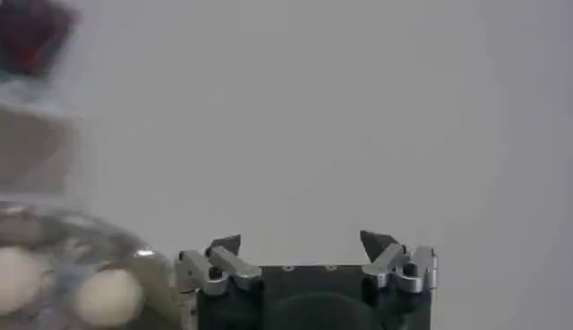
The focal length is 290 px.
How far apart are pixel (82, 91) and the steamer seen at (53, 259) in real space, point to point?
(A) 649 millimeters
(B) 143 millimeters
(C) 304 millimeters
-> A
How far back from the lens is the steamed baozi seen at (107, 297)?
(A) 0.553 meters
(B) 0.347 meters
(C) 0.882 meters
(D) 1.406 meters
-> B
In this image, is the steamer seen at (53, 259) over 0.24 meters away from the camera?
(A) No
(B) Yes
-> B
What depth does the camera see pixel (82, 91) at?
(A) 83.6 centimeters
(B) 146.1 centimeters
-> A
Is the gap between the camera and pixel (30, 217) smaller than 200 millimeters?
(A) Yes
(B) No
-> B
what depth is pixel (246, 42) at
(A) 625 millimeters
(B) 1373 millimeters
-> A
